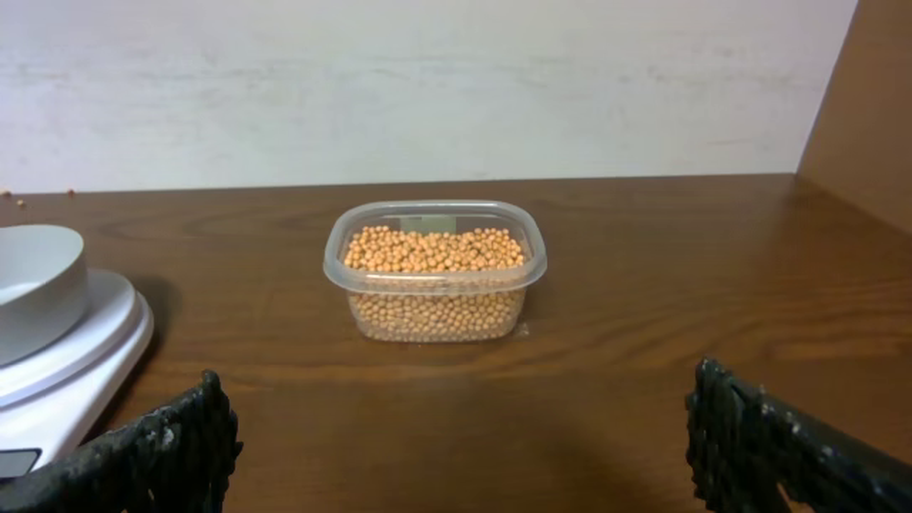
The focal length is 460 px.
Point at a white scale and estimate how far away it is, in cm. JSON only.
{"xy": [59, 384], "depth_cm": 28.4}
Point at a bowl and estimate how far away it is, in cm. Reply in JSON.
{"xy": [43, 262], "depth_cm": 33.1}
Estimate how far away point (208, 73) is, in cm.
52.3
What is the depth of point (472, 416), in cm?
29.4
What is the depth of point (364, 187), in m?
0.608
